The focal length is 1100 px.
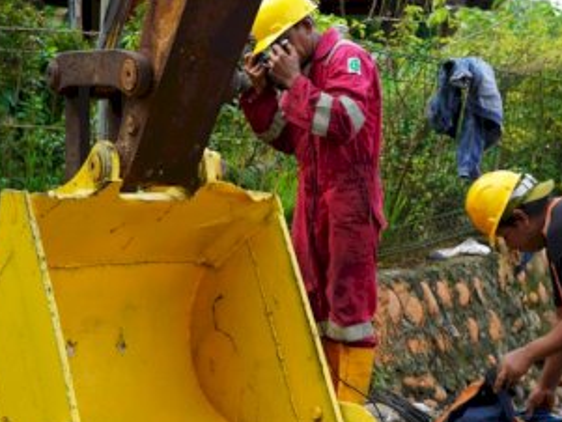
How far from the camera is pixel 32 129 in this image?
6600 millimetres

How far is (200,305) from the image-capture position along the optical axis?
3.81 meters

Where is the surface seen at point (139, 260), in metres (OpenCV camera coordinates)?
(-0.48, 0.17, 3.70)

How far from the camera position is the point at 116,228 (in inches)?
136

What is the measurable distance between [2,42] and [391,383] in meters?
3.14

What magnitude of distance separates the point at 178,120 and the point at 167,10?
0.32 m

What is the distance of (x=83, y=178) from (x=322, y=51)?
4.12 feet

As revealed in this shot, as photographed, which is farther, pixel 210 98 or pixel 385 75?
pixel 385 75

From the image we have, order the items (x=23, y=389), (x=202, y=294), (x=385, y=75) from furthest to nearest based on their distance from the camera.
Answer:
(x=385, y=75) > (x=202, y=294) > (x=23, y=389)

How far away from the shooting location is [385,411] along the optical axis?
5230 millimetres

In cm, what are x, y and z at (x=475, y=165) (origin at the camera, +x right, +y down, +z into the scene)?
(121, -28, 683)

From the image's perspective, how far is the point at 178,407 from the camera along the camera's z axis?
3.70 meters

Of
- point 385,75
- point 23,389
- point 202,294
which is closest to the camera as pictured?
point 23,389

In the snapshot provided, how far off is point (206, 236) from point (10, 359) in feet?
2.66

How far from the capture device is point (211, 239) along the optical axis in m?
3.71

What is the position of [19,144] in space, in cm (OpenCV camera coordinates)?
(-158, -40, 667)

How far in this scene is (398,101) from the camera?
23.9ft

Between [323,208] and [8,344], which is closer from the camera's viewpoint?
[8,344]

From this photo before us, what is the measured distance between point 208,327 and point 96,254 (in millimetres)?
491

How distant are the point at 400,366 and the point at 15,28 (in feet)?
9.69

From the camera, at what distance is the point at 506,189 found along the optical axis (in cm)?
428

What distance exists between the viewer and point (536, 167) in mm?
9420

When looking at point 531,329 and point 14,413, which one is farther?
point 531,329
